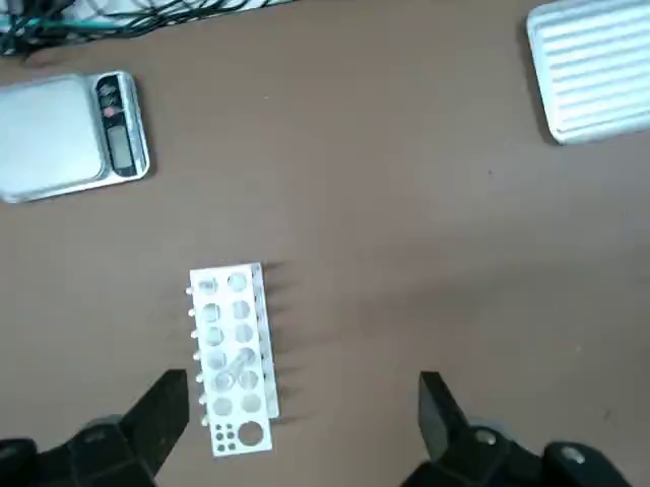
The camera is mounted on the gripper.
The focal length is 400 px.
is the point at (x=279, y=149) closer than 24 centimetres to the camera nope
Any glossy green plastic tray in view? nope
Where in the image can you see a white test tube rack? (x=232, y=355)
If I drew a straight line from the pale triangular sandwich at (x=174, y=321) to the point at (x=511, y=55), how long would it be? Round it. no pale triangular sandwich visible
